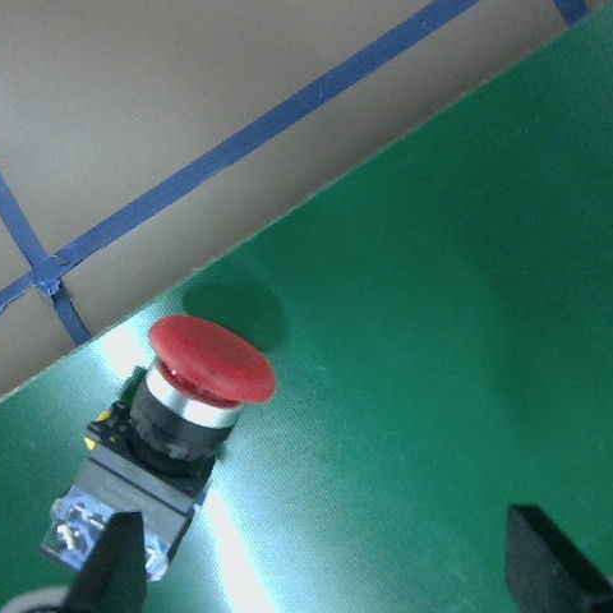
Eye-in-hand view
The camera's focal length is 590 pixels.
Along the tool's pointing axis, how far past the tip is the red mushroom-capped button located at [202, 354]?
0.9 centimetres.
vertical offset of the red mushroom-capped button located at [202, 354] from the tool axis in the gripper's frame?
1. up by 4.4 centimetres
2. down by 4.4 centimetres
1. up by 4.4 centimetres
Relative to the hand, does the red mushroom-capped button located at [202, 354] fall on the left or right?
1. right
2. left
2. left
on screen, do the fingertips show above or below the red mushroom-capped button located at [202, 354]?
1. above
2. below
2. below
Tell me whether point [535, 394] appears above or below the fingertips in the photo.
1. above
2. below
1. above
